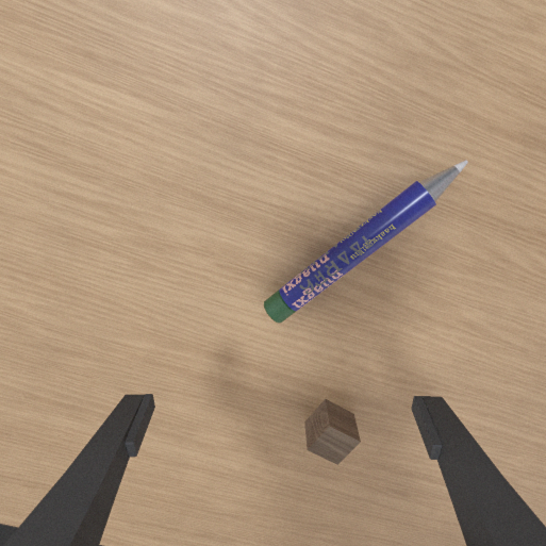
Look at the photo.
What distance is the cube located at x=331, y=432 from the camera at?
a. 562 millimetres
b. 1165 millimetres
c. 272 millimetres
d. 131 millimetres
c.
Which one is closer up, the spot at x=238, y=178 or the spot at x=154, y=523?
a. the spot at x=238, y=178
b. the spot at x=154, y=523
a.
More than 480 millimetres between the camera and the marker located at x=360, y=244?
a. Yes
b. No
b.
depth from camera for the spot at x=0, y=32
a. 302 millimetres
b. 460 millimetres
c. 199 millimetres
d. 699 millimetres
c.
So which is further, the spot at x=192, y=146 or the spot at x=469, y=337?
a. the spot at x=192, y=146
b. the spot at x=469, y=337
b.
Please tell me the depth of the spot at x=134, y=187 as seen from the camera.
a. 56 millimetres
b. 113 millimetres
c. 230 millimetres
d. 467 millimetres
c.
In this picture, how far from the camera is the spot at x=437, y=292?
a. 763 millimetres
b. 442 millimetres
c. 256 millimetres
c.
